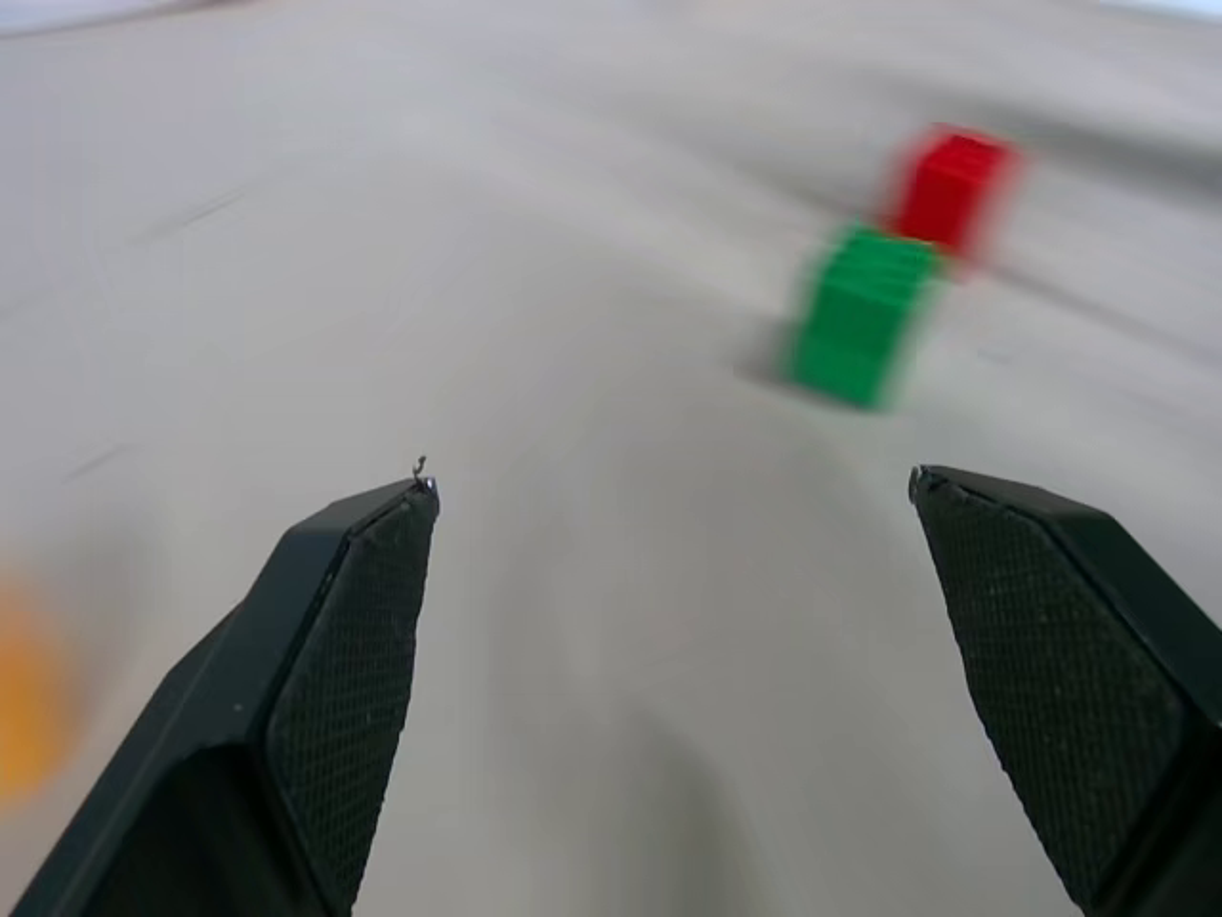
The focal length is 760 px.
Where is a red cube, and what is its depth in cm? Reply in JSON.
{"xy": [957, 176], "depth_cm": 25.4}
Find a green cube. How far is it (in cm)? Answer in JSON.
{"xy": [867, 291], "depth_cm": 20.7}
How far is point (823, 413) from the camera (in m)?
0.228
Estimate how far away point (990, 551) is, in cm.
8.3
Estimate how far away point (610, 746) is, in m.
0.140
